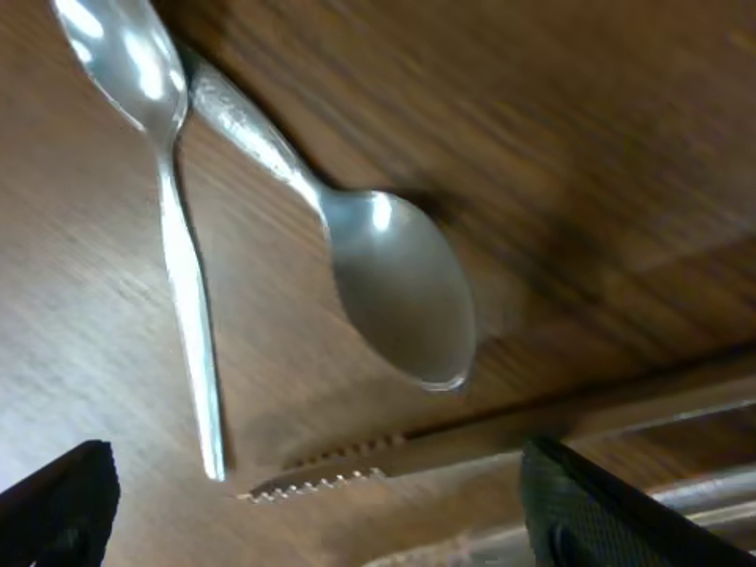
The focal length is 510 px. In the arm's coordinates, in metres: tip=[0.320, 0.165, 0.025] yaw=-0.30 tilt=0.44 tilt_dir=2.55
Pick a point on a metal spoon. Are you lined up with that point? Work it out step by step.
Metal spoon: pixel (117, 32)
Spot straight below the gripper: (379, 378)
Error right in the image ≈ -0.059 m
Error up in the image ≈ 0.078 m
Image right, in the arm's axes = (cos(yaw), sin(yaw)) = (cos(-0.30), sin(-0.30)) = (0.955, -0.296)
Image up, in the arm's axes = (-sin(yaw), cos(yaw)) = (0.296, 0.955)
Move = error right · image right + error up · image up = -0.059 · (0.955, -0.296) + 0.078 · (0.296, 0.955) = (-0.033, 0.092) m
Goal = tip + move = (0.320, 0.165) + (-0.033, 0.092) = (0.287, 0.257) m
Distance to move = √((-0.033)² + 0.092²) = 0.098 m
Lined up (within 0.02 m)? 0.098 ≥ 0.02, so no
